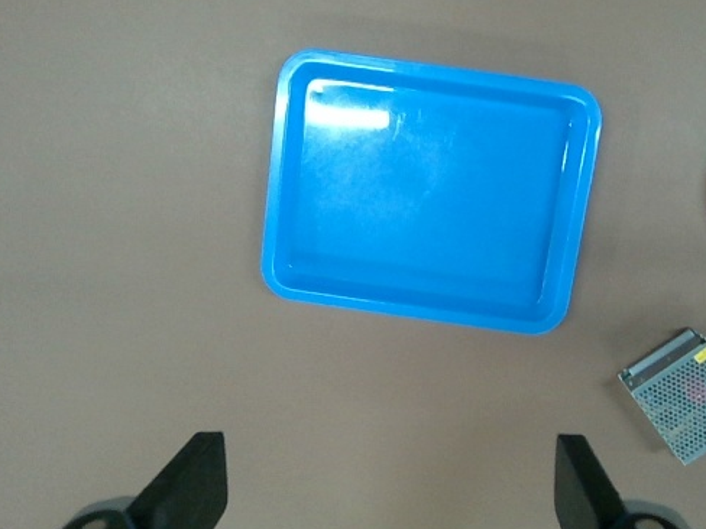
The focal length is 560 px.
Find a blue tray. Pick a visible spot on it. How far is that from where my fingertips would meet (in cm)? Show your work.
Where the fingertips would meet: pixel (390, 465), depth ≈ 16.4 cm
Blue tray: pixel (428, 188), depth ≈ 61.5 cm
Forward = object depth - fingertip depth = 61.5 - 16.4 = 45.1 cm
Right of the fingertips ≈ 1.4 cm
Down from the fingertips ≈ -13.3 cm
Straight-line distance = sqrt(forward^2 + right^2 + down^2) = sqrt(45.1^2 + 1.4^2 + (-13.3)^2) = 47.0 cm
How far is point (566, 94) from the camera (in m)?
0.568
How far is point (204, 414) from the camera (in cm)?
66.4
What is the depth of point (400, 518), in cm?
68.2
